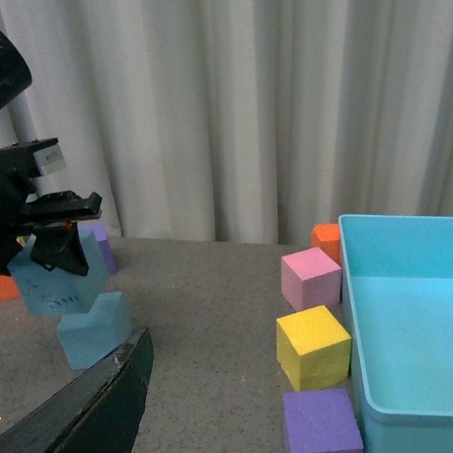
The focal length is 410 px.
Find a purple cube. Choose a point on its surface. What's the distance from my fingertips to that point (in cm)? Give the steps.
Where the fingertips would meet: at (308, 338), depth ≈ 10.0 cm
Purple cube: at (322, 440), depth ≈ 31.7 cm
Ahead = object depth − fingertip depth = 31.7 − 10.0 = 21.7 cm
Right of the fingertips ≈ 2.8 cm
Down from the fingertips ≈ 12.9 cm
Straight-line distance = √(ahead² + right² + down²) = √(21.7² + 2.8² + 12.9²) = 25.4 cm
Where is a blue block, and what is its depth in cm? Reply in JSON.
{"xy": [90, 334], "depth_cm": 42.7}
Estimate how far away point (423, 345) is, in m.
0.48
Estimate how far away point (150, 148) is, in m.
0.64
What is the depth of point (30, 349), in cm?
48.6
